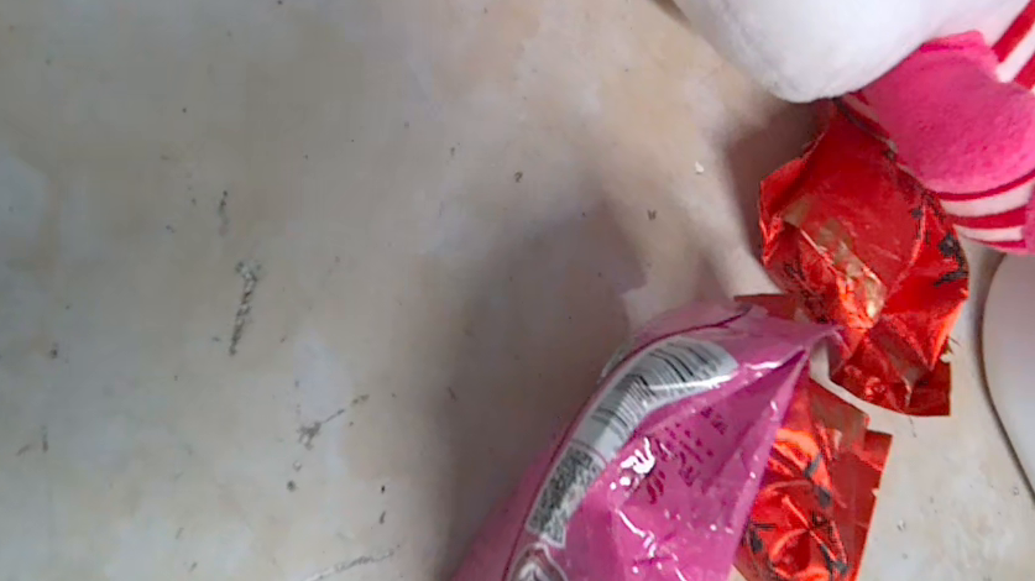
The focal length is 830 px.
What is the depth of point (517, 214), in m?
0.20
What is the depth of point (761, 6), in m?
0.18
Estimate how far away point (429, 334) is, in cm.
18.5
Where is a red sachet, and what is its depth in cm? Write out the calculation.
Position in the image: (863, 254)
Edges: (803, 153), (950, 393)
Span in pixels = √((950 − 803)² + (393 − 153)²) = 281 px
Actual span ≈ 7.7 cm
Depth = focal length × actual span / span in pixels = 830 × 7.7 / 281 = 22.7 cm
